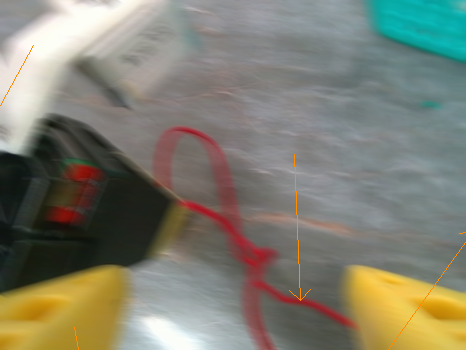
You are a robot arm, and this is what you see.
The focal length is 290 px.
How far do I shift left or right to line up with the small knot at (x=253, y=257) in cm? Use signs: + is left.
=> -1.0
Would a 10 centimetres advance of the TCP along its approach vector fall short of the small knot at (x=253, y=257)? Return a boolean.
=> False
